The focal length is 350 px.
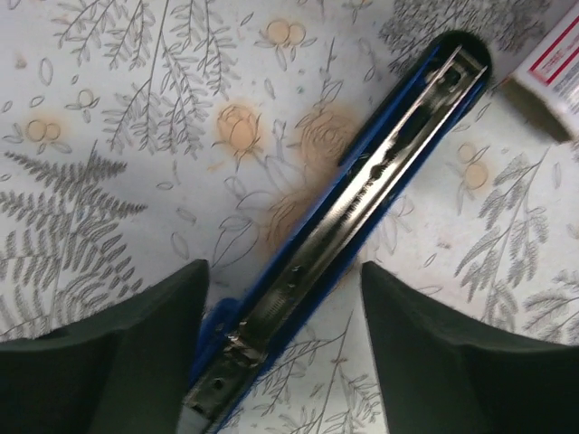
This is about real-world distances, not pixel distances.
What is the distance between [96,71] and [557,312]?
9.12 inches

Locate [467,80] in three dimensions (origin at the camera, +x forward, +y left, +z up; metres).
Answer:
(0.129, -0.065, 0.053)

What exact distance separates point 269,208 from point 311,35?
76mm

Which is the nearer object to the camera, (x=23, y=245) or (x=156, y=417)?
(x=156, y=417)

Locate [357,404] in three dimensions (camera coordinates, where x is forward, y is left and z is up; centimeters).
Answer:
(15.9, -3.0, -8.3)

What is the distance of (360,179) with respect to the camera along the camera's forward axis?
13.3 centimetres

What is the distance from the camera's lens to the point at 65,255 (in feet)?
0.48

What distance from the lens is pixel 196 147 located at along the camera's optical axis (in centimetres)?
14.9

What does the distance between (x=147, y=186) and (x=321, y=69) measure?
9.0 centimetres

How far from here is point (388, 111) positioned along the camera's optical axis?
0.433 ft

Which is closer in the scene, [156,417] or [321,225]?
[156,417]

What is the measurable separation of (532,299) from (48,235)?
217mm

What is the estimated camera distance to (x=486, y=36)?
0.15 meters

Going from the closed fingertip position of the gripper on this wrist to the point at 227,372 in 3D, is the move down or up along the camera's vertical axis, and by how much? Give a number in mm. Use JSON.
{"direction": "down", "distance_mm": 36}

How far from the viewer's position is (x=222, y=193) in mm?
150

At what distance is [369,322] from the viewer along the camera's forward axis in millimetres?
131

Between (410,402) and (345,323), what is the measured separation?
0.227 feet

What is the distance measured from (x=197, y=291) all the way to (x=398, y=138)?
9.4 cm

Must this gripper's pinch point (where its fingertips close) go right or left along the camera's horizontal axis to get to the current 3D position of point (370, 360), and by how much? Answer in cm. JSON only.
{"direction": "right", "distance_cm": 3.9}

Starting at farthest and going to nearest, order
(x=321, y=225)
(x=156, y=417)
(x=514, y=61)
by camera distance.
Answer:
(x=514, y=61)
(x=321, y=225)
(x=156, y=417)

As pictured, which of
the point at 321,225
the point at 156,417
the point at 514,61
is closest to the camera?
the point at 156,417

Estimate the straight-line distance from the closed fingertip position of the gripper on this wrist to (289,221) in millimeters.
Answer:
19

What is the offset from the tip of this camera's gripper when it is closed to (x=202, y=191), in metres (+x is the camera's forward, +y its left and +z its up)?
(0.001, 0.034, 0.032)

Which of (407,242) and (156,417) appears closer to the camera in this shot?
(156,417)

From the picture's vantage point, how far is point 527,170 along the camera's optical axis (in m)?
0.16

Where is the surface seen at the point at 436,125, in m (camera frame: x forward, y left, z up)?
(0.131, -0.054, 0.036)

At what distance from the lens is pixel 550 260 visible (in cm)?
16.1
